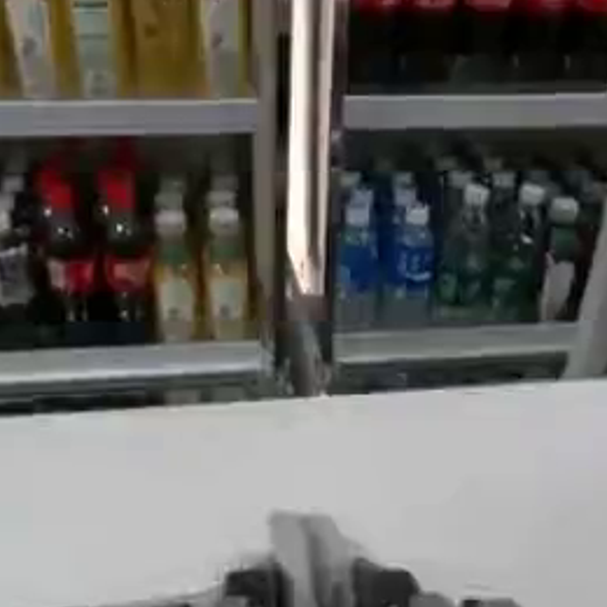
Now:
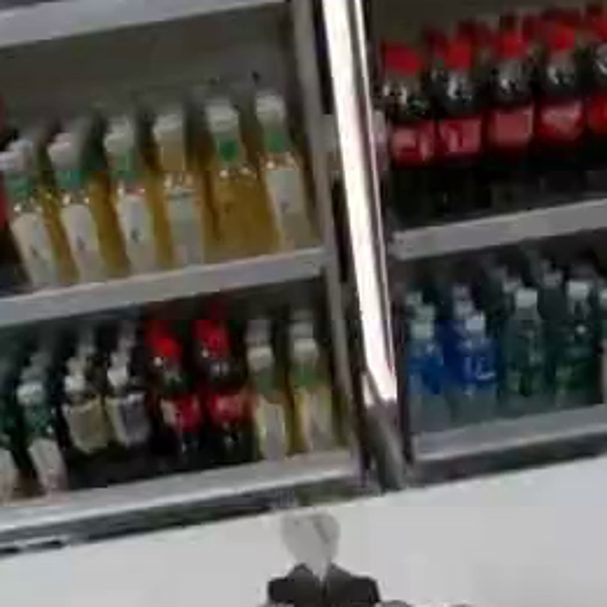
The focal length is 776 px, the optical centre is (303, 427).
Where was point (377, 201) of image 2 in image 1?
[326, 51]
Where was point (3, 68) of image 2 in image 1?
out of view
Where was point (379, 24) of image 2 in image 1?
out of view
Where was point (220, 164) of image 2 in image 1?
out of view
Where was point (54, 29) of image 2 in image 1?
out of view
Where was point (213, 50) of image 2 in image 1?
out of view
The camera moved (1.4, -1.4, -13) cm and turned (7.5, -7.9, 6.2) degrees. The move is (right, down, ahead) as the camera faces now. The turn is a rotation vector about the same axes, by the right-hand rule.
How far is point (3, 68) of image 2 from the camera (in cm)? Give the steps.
In image 1: out of view, so can't triangulate
Estimated depth ≈ 126.3 cm
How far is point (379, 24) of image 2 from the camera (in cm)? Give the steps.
In image 1: out of view, so can't triangulate
Estimated depth ≈ 123.9 cm
